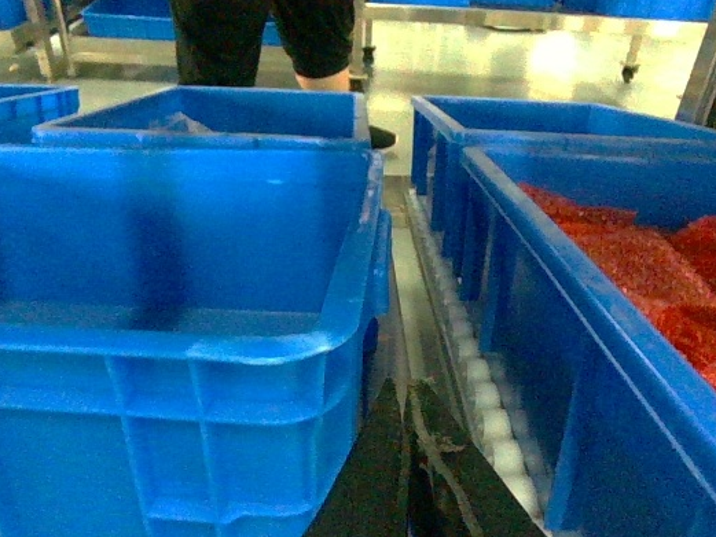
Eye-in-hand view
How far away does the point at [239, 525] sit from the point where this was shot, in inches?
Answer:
8.3 inches, roughly.
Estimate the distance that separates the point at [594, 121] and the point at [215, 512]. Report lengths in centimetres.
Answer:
Approximately 97.4 centimetres.
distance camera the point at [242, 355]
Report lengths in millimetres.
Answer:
The camera is 172 millimetres from the point at [242, 355].
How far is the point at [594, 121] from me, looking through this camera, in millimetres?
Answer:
Roughly 978 millimetres.
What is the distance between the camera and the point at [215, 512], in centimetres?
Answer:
The camera is 20.6 centimetres from the point at [215, 512].
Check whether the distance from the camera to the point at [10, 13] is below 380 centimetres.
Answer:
yes
